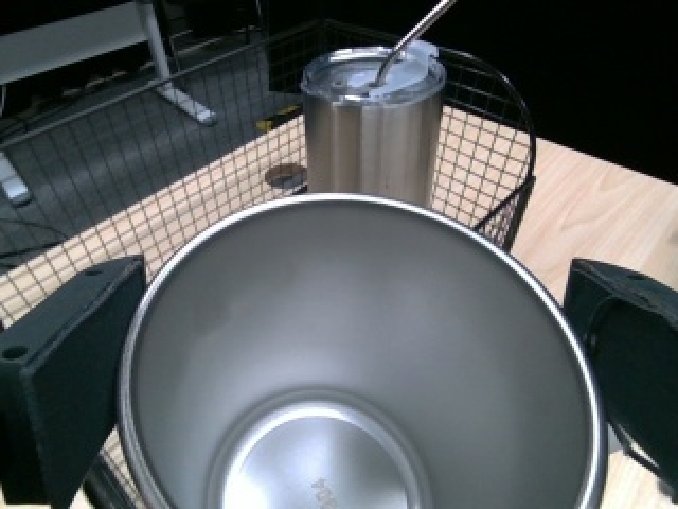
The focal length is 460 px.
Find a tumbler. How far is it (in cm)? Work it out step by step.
Pixel: (373, 126)
Edges: (304, 108), (439, 126)
Apparent size = sqrt((439 - 304)^2 + (126 - 108)^2) = 136 px
Actual size: about 8.1 cm
Depth = focal length * actual size / apparent size = 460 * 8.1 / 136 = 27.4 cm
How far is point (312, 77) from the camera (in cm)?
27.7
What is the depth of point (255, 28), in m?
2.50
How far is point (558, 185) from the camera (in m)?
0.48
